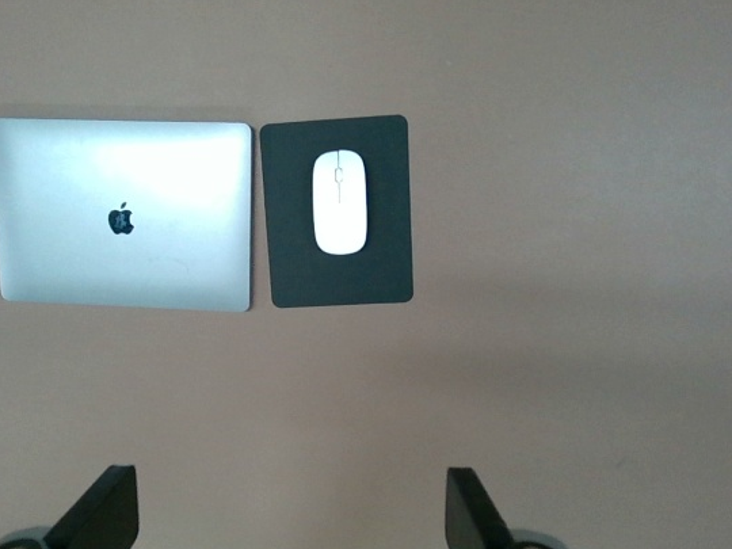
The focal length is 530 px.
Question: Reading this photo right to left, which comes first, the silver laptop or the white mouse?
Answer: the white mouse

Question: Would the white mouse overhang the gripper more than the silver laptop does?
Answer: no

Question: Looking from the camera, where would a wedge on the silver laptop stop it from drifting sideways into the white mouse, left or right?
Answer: right

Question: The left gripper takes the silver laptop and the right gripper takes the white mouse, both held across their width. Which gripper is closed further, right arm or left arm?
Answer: right arm

